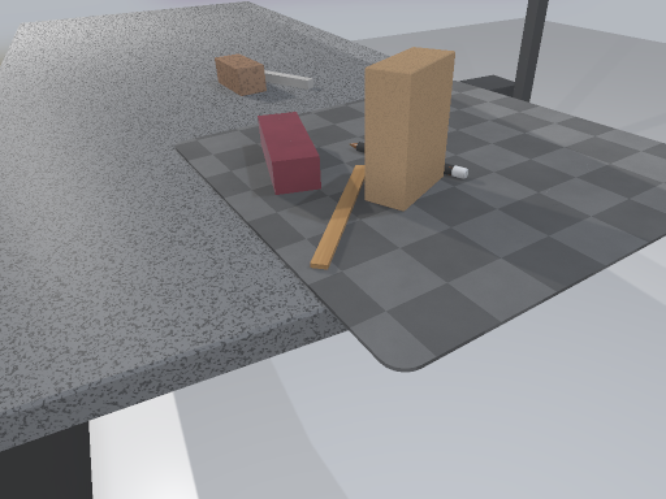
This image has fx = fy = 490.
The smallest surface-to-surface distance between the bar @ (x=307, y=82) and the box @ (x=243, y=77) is 12mm.
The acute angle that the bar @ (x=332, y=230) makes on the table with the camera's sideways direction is 77°.
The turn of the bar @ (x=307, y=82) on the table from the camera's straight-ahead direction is 52°.
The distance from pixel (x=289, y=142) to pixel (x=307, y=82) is 289mm.
